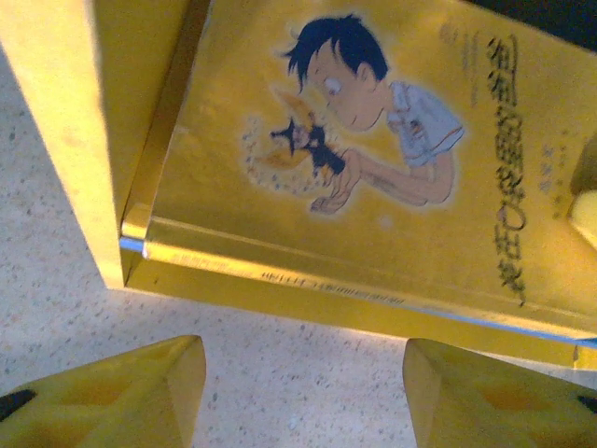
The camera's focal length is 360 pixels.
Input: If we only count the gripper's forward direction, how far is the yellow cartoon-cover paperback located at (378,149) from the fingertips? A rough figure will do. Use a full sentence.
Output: Looking down the gripper's axis, the fingertips are behind the yellow cartoon-cover paperback located at (378,149) by 78 mm.
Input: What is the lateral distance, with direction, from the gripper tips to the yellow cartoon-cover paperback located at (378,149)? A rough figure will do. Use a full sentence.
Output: To be in line with the yellow cartoon-cover paperback located at (378,149), the fingertips should slide 30 mm right.
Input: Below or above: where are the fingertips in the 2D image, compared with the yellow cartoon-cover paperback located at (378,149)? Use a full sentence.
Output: The fingertips appear below the yellow cartoon-cover paperback located at (378,149) in the 2D image.
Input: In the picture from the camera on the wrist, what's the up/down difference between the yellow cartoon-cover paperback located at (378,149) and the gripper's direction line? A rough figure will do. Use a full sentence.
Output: Viewed through the wrist-mounted camera, the yellow cartoon-cover paperback located at (378,149) is displaced vertically from the gripper's boresight by 32 mm up.
